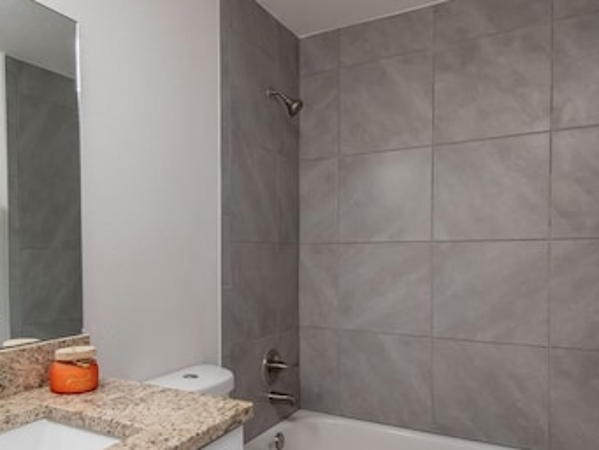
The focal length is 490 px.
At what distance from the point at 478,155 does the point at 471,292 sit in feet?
2.05

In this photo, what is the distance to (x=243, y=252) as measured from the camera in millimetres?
2205

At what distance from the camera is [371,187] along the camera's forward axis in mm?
2613

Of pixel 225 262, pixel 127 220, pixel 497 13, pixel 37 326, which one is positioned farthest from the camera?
pixel 497 13

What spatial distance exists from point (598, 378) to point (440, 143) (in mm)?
1184

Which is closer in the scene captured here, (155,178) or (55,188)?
(55,188)

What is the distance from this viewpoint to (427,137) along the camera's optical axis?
8.31 feet

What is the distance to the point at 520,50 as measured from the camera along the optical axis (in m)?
2.42

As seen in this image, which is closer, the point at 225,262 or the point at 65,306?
the point at 65,306

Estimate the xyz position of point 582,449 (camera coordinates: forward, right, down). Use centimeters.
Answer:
(226, 113, 93)

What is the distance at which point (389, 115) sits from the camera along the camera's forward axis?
2.60 m

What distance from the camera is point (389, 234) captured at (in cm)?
258

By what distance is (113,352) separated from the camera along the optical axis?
146 centimetres

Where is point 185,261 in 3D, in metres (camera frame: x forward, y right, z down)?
(1.83, -0.45, 0.14)

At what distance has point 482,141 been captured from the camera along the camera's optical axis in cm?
245

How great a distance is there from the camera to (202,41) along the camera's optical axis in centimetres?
199

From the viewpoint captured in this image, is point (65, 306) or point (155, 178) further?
point (155, 178)

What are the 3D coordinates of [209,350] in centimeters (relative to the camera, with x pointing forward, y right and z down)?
(195, -37, 52)

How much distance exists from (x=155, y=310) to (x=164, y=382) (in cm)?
25

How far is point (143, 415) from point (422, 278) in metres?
1.76

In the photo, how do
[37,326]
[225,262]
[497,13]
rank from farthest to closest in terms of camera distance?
[497,13] → [225,262] → [37,326]

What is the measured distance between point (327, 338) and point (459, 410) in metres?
0.68

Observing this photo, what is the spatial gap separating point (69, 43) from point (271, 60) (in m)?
1.31
